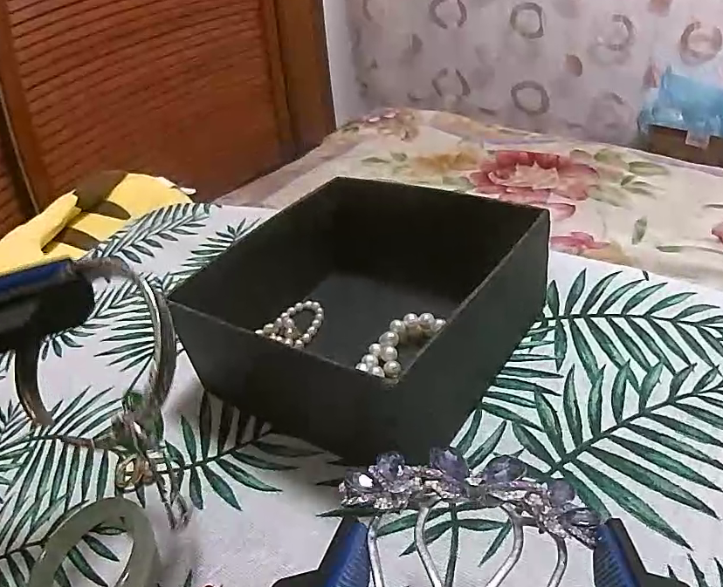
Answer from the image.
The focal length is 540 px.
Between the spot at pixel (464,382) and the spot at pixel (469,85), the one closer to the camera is the spot at pixel (464,382).
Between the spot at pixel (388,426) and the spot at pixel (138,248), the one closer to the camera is the spot at pixel (388,426).
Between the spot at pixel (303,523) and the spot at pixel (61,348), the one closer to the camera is the spot at pixel (303,523).
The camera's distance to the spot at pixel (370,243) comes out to 30cm.
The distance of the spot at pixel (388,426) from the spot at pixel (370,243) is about 15cm.
